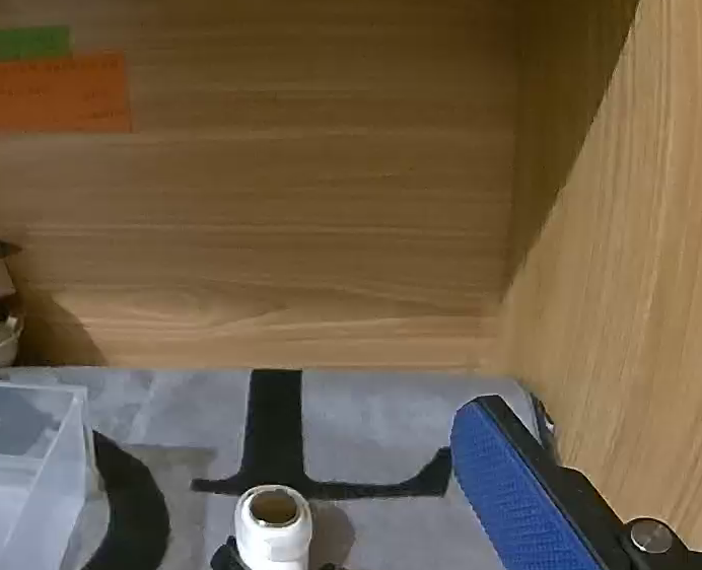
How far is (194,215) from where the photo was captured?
19.75 inches

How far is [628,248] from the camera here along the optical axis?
337mm

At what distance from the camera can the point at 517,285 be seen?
50.9 centimetres

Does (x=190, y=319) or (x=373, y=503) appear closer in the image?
(x=373, y=503)

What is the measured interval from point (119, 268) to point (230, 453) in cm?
19.9

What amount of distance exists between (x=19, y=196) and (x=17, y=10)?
161mm

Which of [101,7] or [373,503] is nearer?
[373,503]

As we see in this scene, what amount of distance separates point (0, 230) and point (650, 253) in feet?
1.642

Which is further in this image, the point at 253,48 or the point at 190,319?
the point at 190,319

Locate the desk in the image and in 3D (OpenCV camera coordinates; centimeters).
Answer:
[407,428], at (4.4, 10.4, 45.3)

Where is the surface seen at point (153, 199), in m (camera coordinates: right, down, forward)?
(-0.161, -0.070, 0.493)

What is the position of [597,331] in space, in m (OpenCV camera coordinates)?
(0.157, 0.031, 0.375)

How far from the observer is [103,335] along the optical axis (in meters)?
0.528

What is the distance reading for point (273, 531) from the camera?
31.0 cm

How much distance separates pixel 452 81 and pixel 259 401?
29.4 centimetres

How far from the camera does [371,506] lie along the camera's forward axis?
0.381 metres

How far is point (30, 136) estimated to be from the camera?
0.460 meters

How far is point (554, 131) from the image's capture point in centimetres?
42.9
